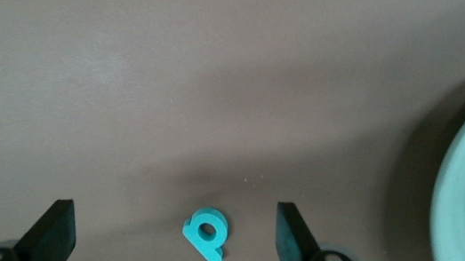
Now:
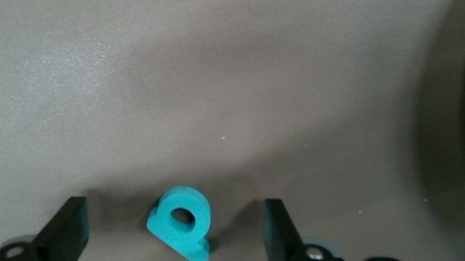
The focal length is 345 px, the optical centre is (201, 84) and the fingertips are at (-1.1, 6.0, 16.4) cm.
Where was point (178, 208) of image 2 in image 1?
[205, 223]
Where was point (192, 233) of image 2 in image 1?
[212, 242]
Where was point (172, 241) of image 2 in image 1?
[198, 245]
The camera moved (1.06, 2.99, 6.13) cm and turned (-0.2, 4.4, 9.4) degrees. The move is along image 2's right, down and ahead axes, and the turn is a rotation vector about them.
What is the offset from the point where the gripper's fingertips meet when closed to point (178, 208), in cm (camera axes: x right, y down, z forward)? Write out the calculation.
Match in image 1: (205, 223)
Lens distortion: small
Without the rotation = (205, 223) rotated by (0.2, -4.4, -9.4) degrees = (201, 221)
Disparity in x = 201 - 178 = 23 px
Pixels from centre = 201 - 201 = 0 px
Depth = (focal length * move right - pixels from centre * move ahead) / disparity = (345 * 1.06 - 0 * 6.13) / 23 = (365.7 - 0) / 23 = 365.7 / 23 = 15.9 cm
Right of the camera = (x - centre x) * depth / focal length = (178 - 201) * 15.9 / 345 = -1.1 cm
Down from the camera = (y - centre y) * depth / focal length = (208 - 84) * 15.9 / 345 = 5.7 cm
Offset = (right, down, depth) - fingertips = (-1.1, 5.7, 15.9) - (-1.1, 6.0, 16.4) = (0.0, -0.3, -0.5) cm
Between the fingers? yes
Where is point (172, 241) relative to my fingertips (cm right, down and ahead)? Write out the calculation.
Match in image 1: (198, 245)
Lens distortion: small
Without the rotation = (198, 245) rotated by (0.2, -4.4, -9.4) degrees = (198, 244)
Disparity in x = 198 - 172 = 26 px
Pixels from centre = 198 - 201 = -3 px
Depth = (focal length * move right - pixels from centre * move ahead) / disparity = (345 * 1.06 - (-3) * 6.13) / 26 = (365.7 - (-18.39)) / 26 = 384.09 / 26 = 14.8 cm
Right of the camera = (x - centre x) * depth / focal length = (172 - 201) * 14.8 / 345 = -1.2 cm
Down from the camera = (y - centre y) * depth / focal length = (241 - 84) * 14.8 / 345 = 6.7 cm
Offset = (right, down, depth) - fingertips = (-1.2, 6.7, 14.8) - (-1.1, 6.0, 16.4) = (-0.1, 0.7, -1.6) cm
Between the fingers? yes
